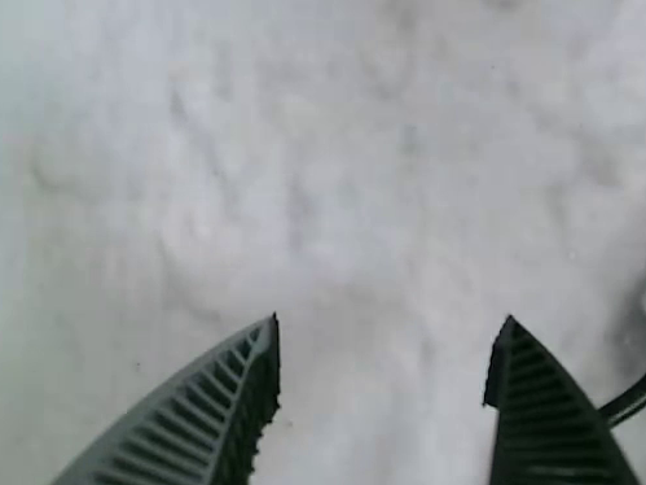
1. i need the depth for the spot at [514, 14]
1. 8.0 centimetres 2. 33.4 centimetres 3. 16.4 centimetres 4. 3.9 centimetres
3.
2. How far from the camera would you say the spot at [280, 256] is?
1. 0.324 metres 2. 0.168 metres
2.
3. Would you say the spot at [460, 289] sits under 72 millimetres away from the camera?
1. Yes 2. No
2.
